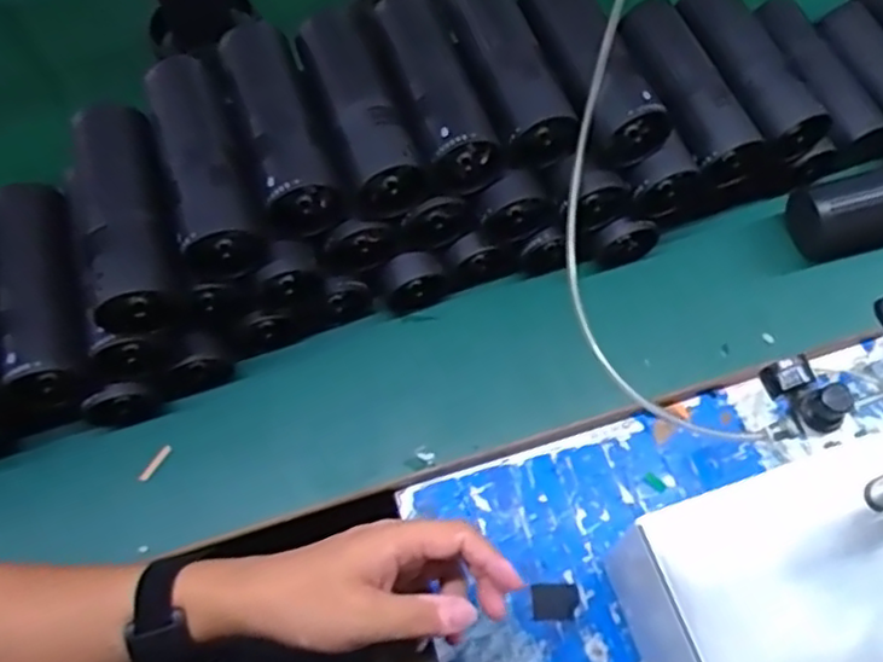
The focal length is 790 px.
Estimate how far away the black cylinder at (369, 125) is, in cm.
57.0
